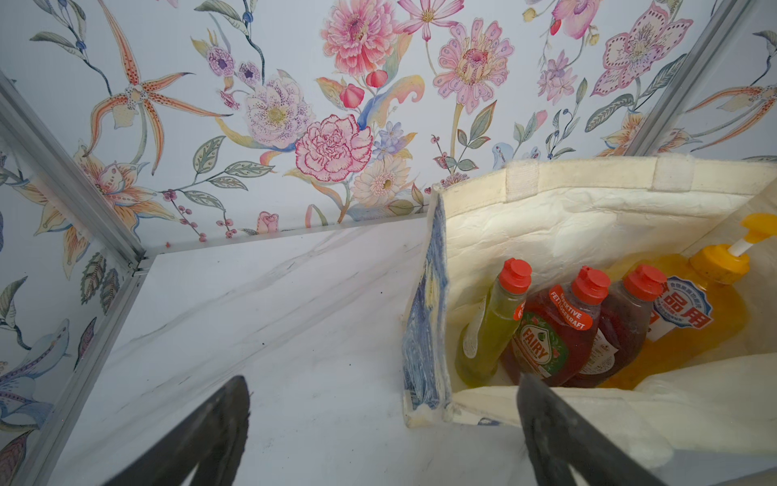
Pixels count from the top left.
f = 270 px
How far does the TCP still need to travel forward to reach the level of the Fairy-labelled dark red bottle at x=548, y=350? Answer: ~16.7 cm
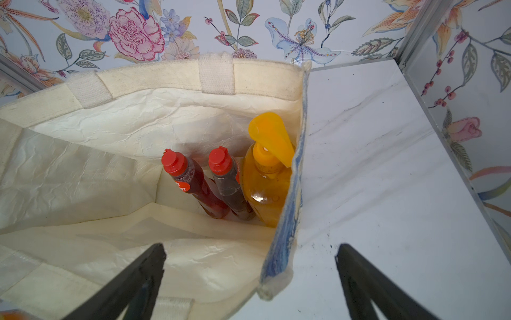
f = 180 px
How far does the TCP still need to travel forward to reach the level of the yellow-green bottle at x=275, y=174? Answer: ~11.2 cm
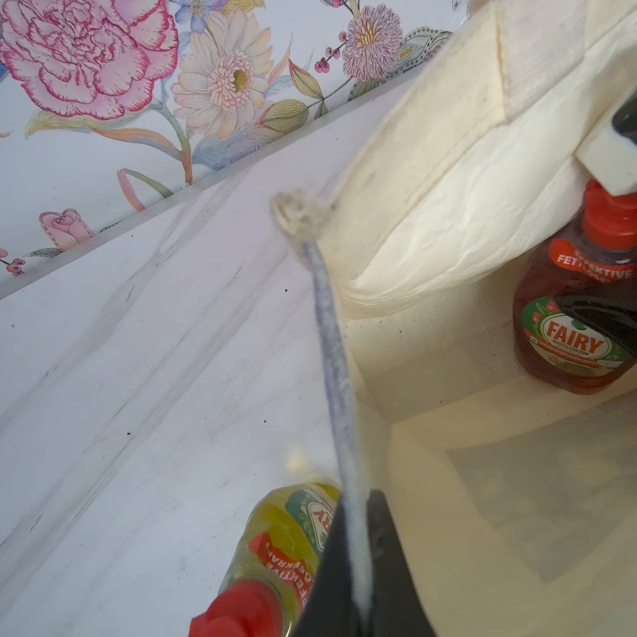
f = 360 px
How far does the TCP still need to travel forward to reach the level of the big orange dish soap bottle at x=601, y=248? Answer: ~10.7 cm
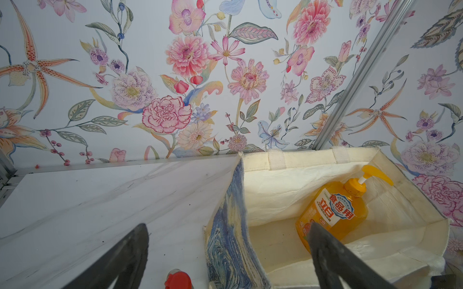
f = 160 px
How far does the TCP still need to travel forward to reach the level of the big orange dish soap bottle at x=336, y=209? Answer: ~19.1 cm
